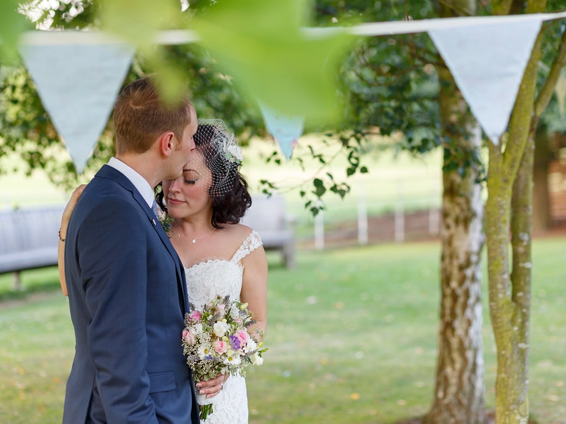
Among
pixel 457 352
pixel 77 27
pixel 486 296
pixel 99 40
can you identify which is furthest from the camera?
pixel 486 296

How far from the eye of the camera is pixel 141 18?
332 millimetres

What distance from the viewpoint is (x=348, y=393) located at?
19.7 feet

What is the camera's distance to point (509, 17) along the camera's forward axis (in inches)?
72.3

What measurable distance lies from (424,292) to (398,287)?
59cm

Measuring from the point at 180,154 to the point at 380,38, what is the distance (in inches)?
132

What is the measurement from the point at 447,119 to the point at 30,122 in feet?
10.3

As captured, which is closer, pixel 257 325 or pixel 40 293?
pixel 257 325

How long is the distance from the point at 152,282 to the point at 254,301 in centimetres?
75

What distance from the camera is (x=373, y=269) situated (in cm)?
1280

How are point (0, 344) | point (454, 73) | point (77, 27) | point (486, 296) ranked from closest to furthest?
point (454, 73) → point (77, 27) → point (0, 344) → point (486, 296)

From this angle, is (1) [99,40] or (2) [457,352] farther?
(2) [457,352]

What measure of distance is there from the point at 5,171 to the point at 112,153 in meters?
0.84

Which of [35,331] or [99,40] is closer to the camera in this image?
[99,40]

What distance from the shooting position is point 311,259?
14.4 meters

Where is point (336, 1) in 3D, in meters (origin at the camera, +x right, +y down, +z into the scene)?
(0.40, -1.59, 4.94)

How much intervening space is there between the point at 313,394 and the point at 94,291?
4575mm

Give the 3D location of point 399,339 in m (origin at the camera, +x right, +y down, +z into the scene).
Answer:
(1.42, 1.56, 7.99)

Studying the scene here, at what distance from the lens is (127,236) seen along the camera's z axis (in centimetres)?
173

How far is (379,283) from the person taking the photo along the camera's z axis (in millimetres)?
11497

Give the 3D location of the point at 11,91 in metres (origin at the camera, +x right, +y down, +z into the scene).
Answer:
(-2.12, -0.94, 5.10)

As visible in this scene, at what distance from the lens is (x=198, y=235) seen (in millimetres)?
2635

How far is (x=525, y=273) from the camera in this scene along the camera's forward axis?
3339mm
